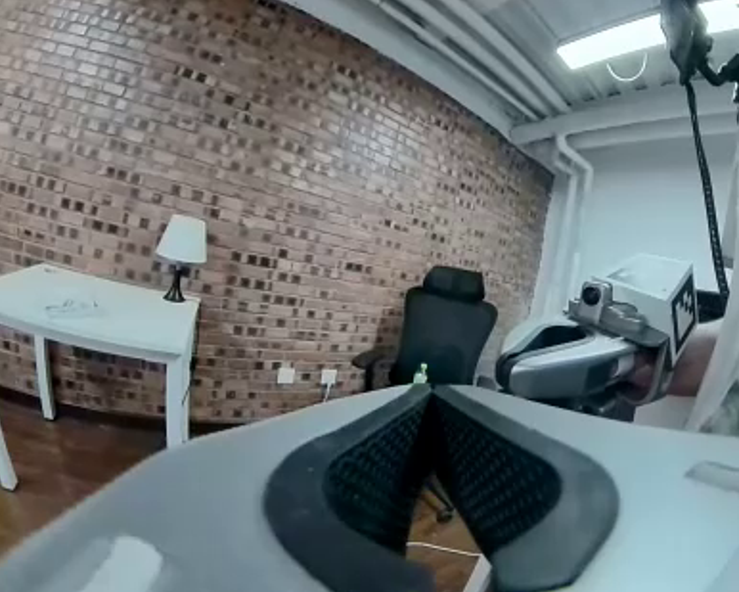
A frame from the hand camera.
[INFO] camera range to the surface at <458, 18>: 1.14 m
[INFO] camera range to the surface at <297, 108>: 1.30 m
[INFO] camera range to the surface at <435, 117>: 1.64 m
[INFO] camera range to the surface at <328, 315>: 1.67 m
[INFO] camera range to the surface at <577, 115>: 1.47 m
